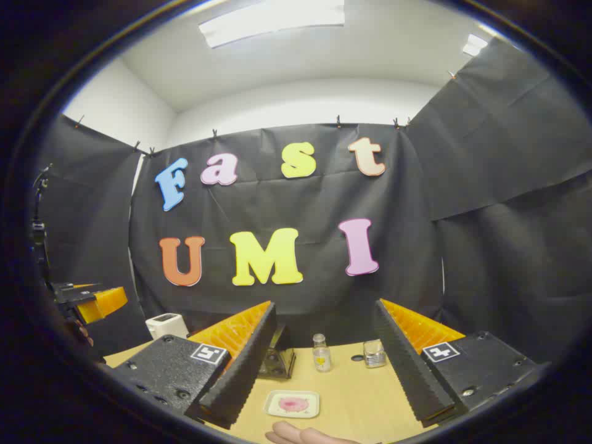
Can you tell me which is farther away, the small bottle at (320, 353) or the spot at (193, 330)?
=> spot at (193, 330)
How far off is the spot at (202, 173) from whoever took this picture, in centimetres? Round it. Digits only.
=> 103
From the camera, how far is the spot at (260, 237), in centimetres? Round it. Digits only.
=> 94
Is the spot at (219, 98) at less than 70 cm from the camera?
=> No.
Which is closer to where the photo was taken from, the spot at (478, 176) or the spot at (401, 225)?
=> spot at (478, 176)
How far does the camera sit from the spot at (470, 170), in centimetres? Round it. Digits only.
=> 56
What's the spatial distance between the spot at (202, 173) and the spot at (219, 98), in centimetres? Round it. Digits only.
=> 133
